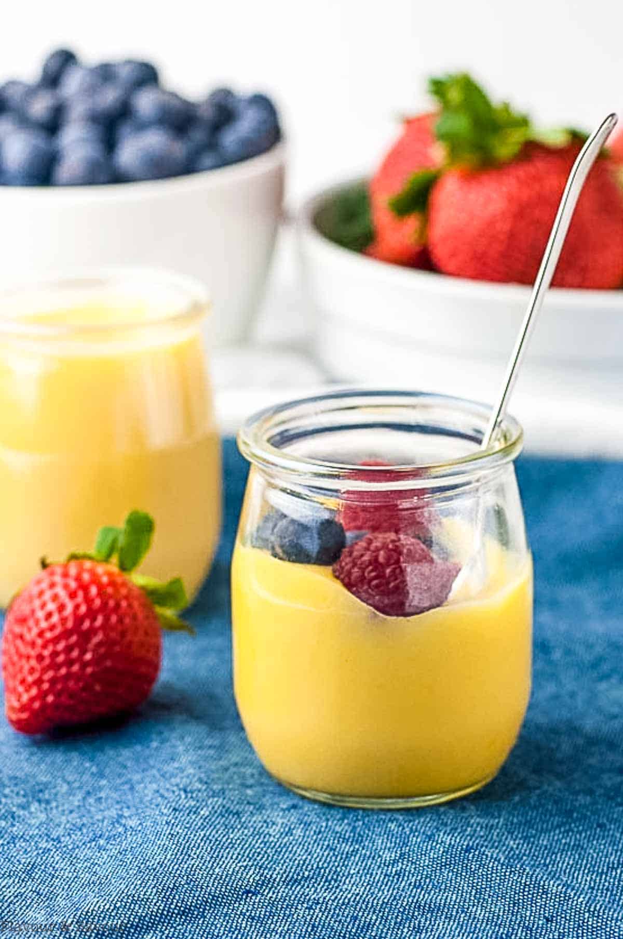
Length of the straight line joining the yellow lemon curd at (378, 680) and the blueberry at (150, 155)? Give it in cm. Reply in plain English.
Answer:
distance from the yellow lemon curd at (378, 680) to the blueberry at (150, 155) is roughly 27.9 cm
Depth check: is the blueberry at (150, 155) in front of the jar rim at (401, 473) from the camera's point of view?
Answer:
No
Between the strawberry on plate at (390, 183) and the small glass jar at (381, 596), what's closest to the camera? Reply in plain English.
Answer:
Weighing the strawberry on plate at (390, 183) against the small glass jar at (381, 596) for camera distance, the nearer is the small glass jar.
